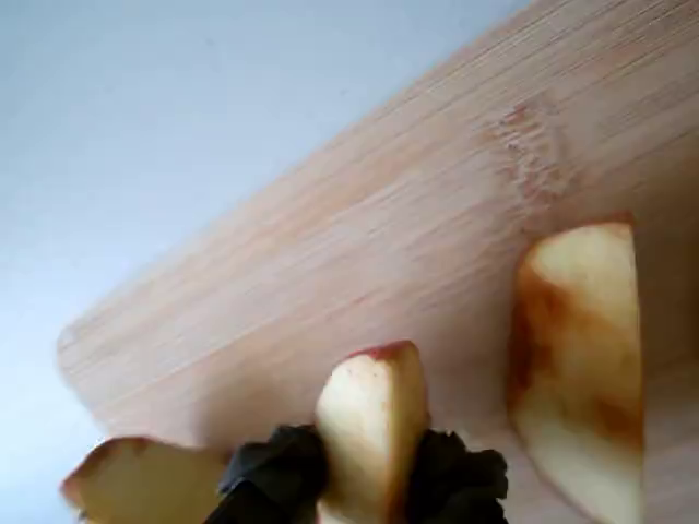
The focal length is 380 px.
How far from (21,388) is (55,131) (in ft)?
0.393

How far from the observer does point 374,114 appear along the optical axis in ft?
0.395

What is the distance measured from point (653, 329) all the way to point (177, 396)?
0.174 meters

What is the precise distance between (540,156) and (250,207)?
0.094 metres

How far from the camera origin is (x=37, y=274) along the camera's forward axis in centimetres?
16.2

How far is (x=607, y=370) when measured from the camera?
0.098 metres

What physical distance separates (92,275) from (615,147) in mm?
188

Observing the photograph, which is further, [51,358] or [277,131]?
[51,358]

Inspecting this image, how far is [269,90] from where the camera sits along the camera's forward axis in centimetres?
12.5

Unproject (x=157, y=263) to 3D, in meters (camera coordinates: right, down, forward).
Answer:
(-0.063, -0.009, 0.148)

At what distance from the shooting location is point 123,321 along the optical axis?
0.518 ft

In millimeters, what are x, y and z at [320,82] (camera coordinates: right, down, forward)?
(1, -65, 121)

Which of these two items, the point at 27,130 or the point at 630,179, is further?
the point at 27,130

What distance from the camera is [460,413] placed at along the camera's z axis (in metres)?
0.137

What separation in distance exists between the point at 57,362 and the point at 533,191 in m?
0.202

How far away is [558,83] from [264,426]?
0.153 metres

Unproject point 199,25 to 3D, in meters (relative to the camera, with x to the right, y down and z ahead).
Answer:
(-0.039, -0.086, 0.125)

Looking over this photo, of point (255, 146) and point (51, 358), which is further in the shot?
point (51, 358)

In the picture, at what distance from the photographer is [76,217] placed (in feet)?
0.495

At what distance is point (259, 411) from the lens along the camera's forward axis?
0.154 metres

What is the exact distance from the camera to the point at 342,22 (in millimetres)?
117
